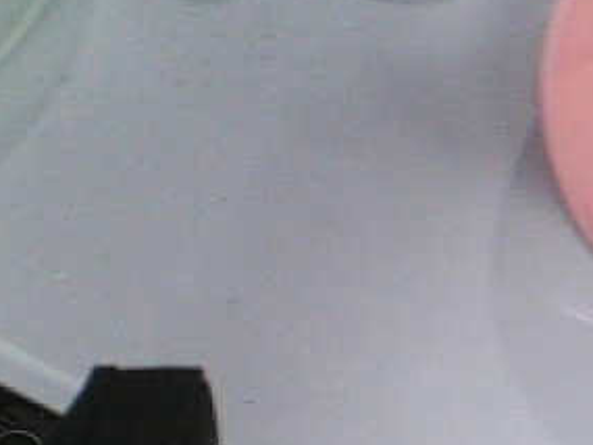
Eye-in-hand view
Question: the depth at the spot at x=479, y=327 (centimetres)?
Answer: About 30.3 cm from the camera.

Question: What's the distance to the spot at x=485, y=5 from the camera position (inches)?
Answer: It's 12.3 in away.

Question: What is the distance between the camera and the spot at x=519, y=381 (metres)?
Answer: Roughly 0.302 m from the viewpoint.

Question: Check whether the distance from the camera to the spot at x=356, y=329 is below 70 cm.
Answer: Yes

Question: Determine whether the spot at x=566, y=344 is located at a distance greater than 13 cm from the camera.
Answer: Yes

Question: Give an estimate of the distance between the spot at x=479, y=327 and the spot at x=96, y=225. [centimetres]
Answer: That's roughly 11.7 cm.

